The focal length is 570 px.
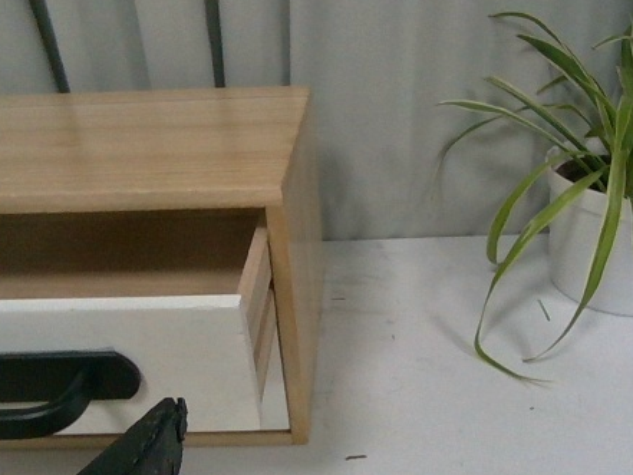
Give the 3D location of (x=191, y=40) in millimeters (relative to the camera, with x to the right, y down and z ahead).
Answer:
(-122, -193, 580)

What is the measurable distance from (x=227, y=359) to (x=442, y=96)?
447mm

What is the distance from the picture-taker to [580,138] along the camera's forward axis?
619mm

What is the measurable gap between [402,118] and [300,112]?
0.641 feet

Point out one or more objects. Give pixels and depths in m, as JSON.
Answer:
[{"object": "drawer", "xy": [174, 352], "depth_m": 0.259}]

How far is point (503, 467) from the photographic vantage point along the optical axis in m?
0.40

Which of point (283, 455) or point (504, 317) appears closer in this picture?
point (283, 455)

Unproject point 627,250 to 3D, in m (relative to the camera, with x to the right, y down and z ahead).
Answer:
(0.282, 0.011, 0.502)

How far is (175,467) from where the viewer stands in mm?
97

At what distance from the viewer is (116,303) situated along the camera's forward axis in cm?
25.3

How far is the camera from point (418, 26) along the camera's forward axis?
1.909 feet

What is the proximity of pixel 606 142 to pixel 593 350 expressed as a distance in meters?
0.22

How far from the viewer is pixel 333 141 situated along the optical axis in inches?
25.55

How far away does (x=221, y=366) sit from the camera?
0.26 metres

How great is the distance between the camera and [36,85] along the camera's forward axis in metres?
0.62

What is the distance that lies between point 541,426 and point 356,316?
212 mm

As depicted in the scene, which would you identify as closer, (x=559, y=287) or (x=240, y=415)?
(x=240, y=415)

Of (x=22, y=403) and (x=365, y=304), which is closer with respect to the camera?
(x=22, y=403)
